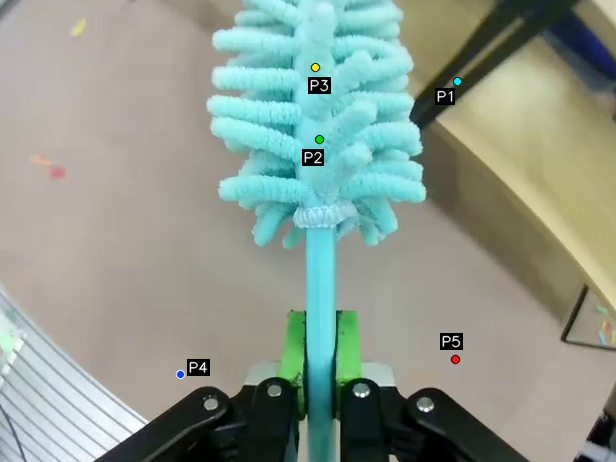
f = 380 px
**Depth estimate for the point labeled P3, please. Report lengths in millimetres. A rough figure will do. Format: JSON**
{"estimate_mm": 105}

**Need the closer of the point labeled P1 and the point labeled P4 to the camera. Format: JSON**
{"estimate": "point labeled P1"}

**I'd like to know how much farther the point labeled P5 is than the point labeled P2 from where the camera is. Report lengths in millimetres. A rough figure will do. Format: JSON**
{"estimate_mm": 339}

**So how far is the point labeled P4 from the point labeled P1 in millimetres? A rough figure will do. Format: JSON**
{"estimate_mm": 394}

